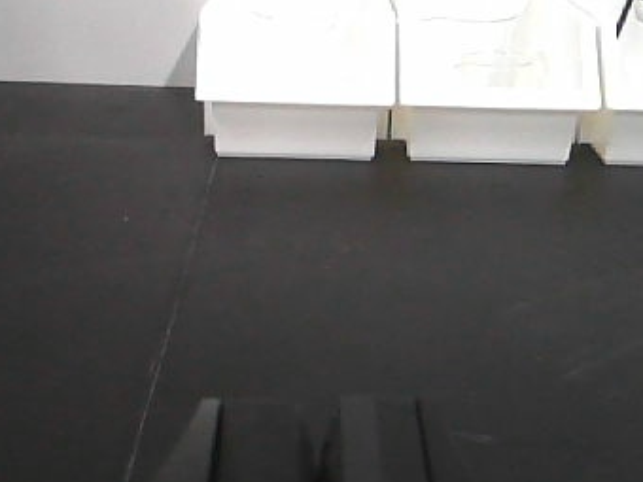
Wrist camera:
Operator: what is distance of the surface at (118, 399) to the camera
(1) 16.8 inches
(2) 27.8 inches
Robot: 1
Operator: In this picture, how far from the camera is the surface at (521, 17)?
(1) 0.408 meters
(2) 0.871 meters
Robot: 2
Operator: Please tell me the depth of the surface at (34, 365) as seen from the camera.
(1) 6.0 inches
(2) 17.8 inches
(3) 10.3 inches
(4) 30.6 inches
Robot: 2
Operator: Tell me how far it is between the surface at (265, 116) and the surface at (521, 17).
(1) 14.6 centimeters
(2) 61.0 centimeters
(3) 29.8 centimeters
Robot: 3
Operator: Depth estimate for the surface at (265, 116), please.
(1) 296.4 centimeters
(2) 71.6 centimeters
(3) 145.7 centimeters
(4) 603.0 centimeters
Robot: 2
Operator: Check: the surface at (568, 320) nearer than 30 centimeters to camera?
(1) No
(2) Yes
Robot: 1
